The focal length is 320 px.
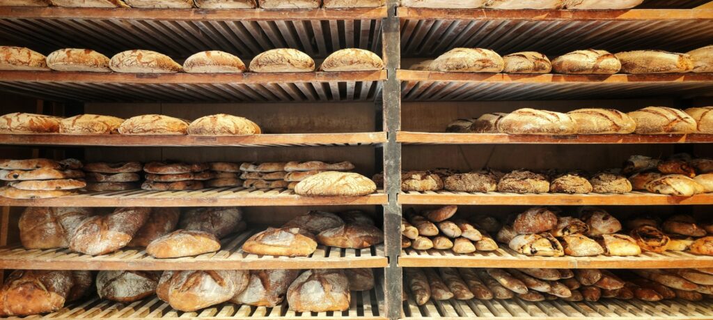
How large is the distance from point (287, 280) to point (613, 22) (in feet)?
11.3

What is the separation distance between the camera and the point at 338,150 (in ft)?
11.4

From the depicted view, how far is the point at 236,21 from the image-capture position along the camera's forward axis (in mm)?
2547

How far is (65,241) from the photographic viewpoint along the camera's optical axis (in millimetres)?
2801

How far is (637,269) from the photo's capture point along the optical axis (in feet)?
10.2

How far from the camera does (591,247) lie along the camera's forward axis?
258 centimetres

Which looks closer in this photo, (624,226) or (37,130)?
(37,130)

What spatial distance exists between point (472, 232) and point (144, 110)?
11.5 ft

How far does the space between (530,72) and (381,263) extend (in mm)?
1909

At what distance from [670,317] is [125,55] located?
4673 millimetres

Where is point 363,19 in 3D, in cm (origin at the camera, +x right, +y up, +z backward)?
(6, 111, -256)

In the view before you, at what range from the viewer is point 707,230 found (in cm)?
285

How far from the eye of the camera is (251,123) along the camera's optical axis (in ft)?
8.75

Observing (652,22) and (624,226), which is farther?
(624,226)

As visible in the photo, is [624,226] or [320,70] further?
[624,226]

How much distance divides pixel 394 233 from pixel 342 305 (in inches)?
27.9

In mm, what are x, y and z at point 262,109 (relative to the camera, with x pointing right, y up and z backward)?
(-1006, 539, -3457)

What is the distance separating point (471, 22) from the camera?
2.64 metres

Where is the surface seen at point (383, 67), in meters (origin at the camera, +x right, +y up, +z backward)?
(0.21, 0.71, -2.50)

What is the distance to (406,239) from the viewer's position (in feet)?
9.00

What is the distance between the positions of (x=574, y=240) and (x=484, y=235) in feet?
2.25
